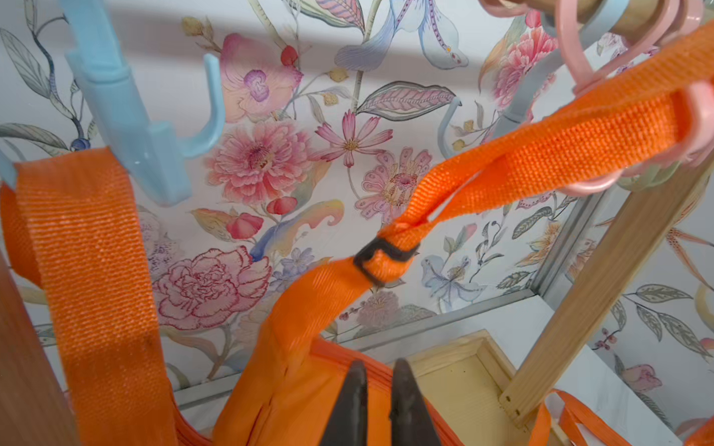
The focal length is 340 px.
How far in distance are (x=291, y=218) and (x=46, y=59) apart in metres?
0.272

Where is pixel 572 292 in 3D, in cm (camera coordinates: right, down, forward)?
(29.2, 8.7, 44.4)

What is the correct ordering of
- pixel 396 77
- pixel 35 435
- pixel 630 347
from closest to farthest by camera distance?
pixel 35 435
pixel 396 77
pixel 630 347

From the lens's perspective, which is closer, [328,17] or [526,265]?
[328,17]

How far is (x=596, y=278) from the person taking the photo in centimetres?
41.3

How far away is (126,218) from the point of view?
103 millimetres

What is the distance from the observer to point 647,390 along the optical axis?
0.680 metres

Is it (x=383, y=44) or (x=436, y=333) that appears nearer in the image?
(x=383, y=44)

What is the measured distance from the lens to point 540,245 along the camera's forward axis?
777 millimetres

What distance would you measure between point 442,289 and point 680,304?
0.441 m

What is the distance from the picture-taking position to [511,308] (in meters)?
0.769

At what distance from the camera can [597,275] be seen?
1.347 ft

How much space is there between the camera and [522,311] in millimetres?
770

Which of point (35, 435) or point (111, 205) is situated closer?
point (111, 205)

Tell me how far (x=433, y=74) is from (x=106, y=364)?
0.419 m

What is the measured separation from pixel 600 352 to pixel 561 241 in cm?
24.2

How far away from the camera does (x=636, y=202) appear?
14.11 inches

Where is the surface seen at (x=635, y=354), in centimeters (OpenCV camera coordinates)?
(58.3, 25.6, 69.2)

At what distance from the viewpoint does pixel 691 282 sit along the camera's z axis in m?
0.588

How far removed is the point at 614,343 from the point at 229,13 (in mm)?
908

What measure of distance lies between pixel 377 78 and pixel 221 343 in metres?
0.421

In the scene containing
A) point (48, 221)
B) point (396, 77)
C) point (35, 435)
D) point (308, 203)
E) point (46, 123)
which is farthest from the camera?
point (308, 203)

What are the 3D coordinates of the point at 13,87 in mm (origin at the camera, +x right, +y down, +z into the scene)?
(-269, -101, 276)
